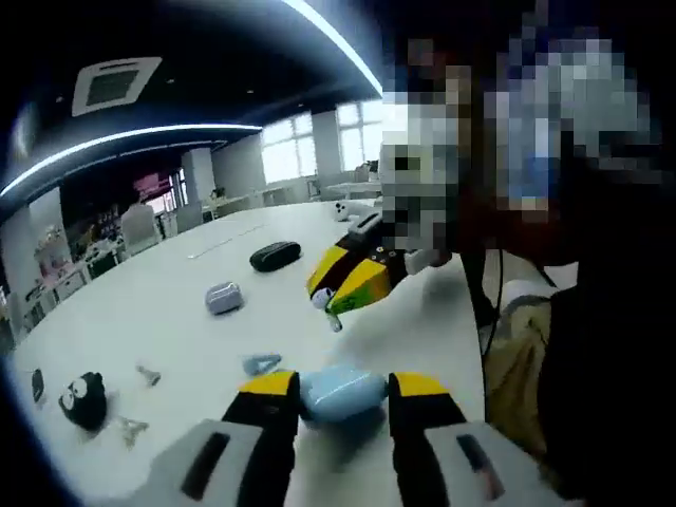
Operator: How far from the camera would you say the point at [310, 260] is in centimetres? Roughly is fine.
Robot: about 37 centimetres
Operator: what depth is the point at [268, 151] at
In centimetres, please. Roughly is fine.
Robot: about 479 centimetres
Operator: How far apart, point to point, are the point at [310, 260] and the point at [452, 349] in centimetres? Roughly is fine.
Robot: about 27 centimetres
Operator: Which would the camera see as farther away: the point at [284, 226] or the point at [459, 214]?
Robot: the point at [284, 226]
Operator: How much is the distance from the point at [284, 226] to the point at [459, 214] in centimetres? Roughly is fine.
Robot: about 55 centimetres
Operator: How far is the point at [259, 220] away from the point at [290, 170] in centimetres? Roughly is fine.
Robot: about 469 centimetres
Operator: depth check: the point at [259, 220] vs the point at [452, 349], which is farther
Robot: the point at [259, 220]
Operator: Depth estimate for the point at [290, 170], please. In centimetres, please. Roughly is fine.
Robot: about 489 centimetres
